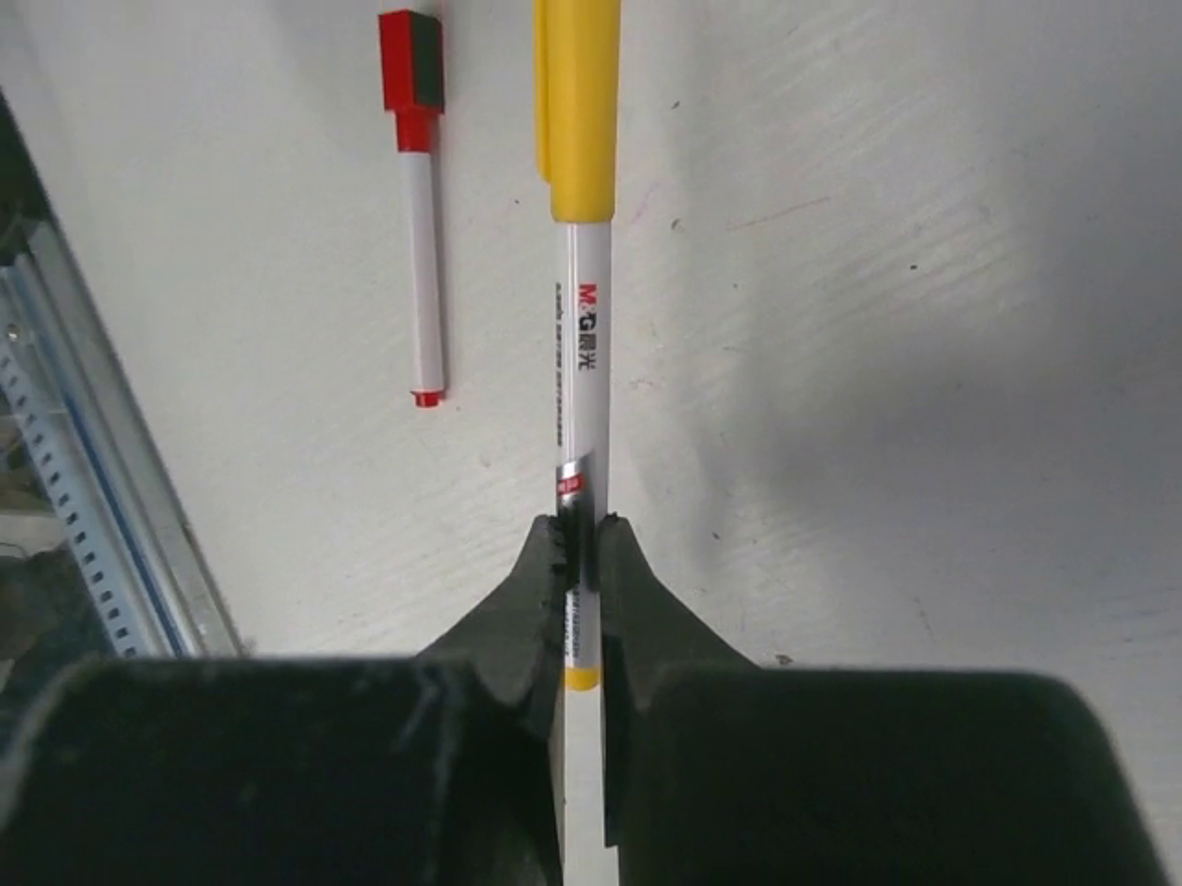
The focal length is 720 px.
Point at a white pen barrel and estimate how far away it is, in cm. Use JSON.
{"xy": [429, 383], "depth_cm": 21.2}
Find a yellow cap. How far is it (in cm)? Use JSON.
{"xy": [577, 32], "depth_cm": 10.8}
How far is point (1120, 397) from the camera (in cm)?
13.3
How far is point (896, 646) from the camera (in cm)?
16.4
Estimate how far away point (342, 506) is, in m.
0.253
